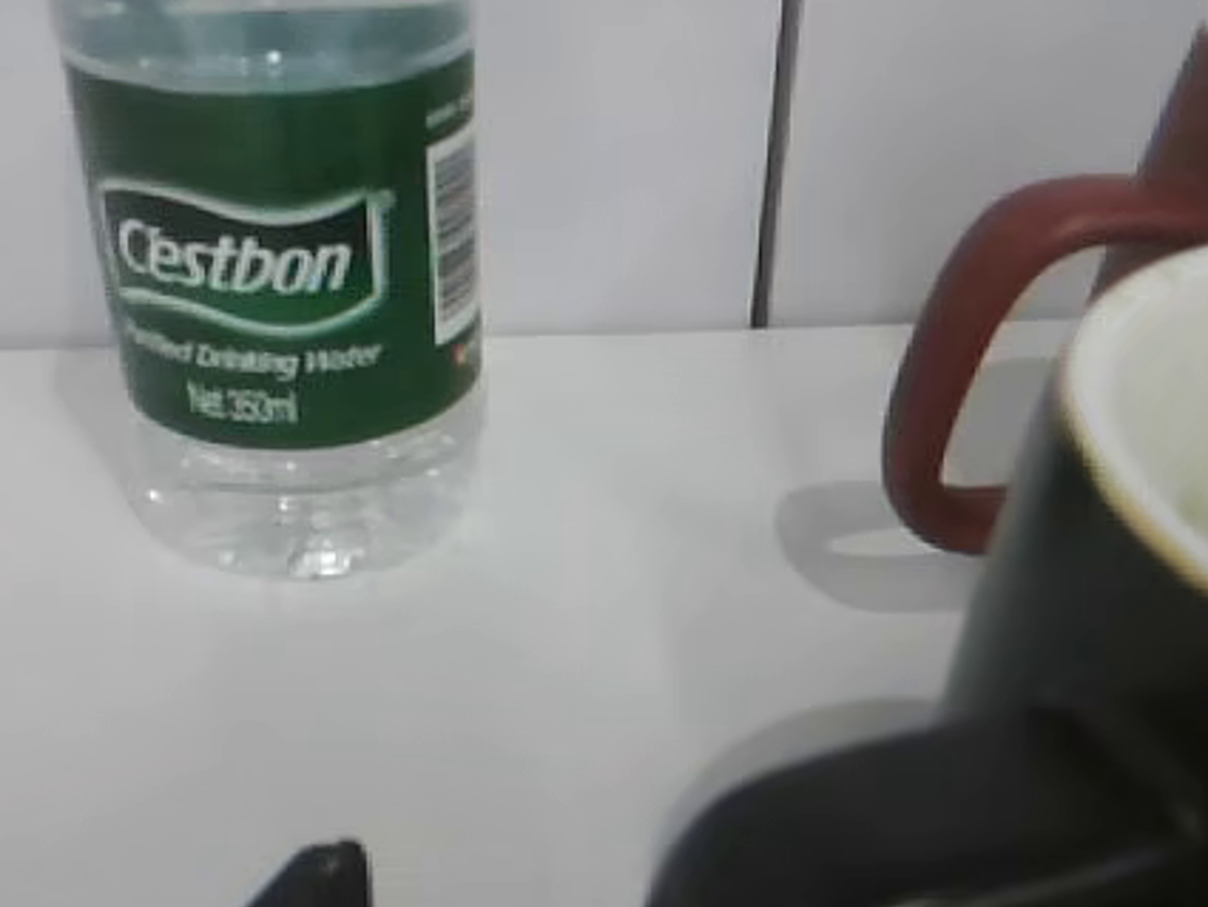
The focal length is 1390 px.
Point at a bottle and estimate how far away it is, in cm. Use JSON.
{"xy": [271, 83], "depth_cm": 18.6}
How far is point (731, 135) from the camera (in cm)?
29.0
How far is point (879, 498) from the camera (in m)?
0.25
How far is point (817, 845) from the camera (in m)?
0.09
